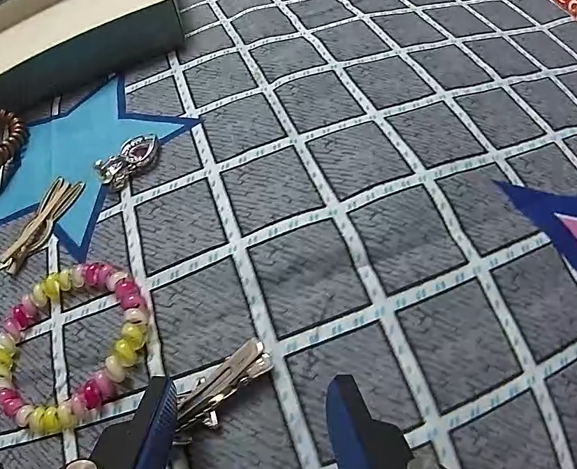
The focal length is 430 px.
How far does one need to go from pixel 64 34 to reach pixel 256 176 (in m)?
0.246

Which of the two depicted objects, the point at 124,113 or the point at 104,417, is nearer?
the point at 104,417

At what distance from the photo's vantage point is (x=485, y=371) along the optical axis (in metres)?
0.124

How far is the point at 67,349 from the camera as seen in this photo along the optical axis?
142 millimetres

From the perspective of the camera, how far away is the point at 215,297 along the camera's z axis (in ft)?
0.486

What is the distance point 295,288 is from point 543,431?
0.326ft

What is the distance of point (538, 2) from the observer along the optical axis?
0.248m

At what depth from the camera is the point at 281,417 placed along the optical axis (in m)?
0.123

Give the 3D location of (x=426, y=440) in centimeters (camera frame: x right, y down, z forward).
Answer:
(4.3, 6.1, 11.4)

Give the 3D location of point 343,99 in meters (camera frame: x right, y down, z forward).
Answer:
(0.027, -0.066, 0.201)

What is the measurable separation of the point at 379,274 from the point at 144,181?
11.0 centimetres

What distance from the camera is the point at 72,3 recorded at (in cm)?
33.5

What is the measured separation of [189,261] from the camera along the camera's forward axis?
158mm

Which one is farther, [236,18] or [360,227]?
[236,18]

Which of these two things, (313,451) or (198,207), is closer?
(313,451)

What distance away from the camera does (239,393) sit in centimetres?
12.9

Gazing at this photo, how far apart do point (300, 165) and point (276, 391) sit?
0.306 ft

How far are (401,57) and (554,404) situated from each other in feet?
0.602

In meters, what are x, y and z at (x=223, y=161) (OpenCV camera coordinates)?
(-0.028, -0.032, 0.186)

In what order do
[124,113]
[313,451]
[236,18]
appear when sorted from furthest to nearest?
[236,18] > [124,113] > [313,451]

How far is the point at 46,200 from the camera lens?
18.8 centimetres

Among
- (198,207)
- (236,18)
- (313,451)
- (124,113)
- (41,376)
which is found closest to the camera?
(313,451)

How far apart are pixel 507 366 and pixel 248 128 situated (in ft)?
0.481
